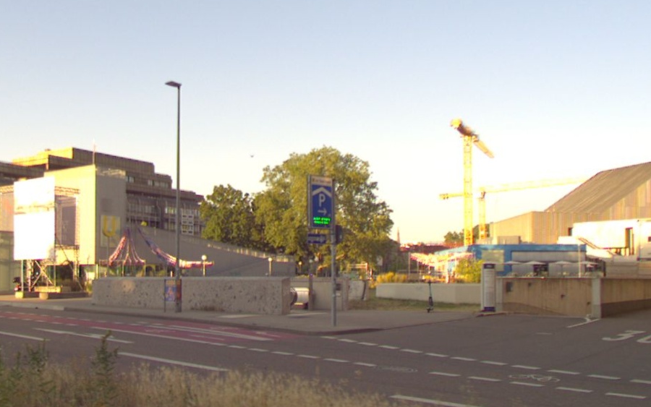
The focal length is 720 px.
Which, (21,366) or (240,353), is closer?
(21,366)

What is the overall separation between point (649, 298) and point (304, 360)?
28210mm

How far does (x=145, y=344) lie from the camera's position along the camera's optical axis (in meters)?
15.0

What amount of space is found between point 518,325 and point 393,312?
6.39 metres

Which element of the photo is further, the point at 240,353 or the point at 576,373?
the point at 240,353

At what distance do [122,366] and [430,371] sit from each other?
5.01 m

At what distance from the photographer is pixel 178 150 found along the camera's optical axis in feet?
90.7

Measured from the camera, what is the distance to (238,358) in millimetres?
12930

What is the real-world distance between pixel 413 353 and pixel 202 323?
9651 millimetres

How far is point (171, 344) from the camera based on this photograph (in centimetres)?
1528

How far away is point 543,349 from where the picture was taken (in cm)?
1690

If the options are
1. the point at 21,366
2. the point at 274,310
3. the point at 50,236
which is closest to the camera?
the point at 21,366

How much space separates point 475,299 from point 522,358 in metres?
22.5

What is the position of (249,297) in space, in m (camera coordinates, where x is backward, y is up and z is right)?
(-29.23, -3.70, -3.11)

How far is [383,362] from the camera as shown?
13.5 metres

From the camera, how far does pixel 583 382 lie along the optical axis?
38.8 ft

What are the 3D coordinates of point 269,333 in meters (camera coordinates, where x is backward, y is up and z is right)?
(-19.02, -3.35, -1.51)

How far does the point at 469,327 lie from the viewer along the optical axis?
883 inches

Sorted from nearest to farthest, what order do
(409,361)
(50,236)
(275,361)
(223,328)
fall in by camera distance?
(275,361), (409,361), (223,328), (50,236)

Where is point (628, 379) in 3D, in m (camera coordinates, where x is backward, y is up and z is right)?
(-12.64, -2.83, 4.88)

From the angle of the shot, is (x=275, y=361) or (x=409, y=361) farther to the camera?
(x=409, y=361)

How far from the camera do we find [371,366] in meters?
12.6

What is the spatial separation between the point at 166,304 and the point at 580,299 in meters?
22.4
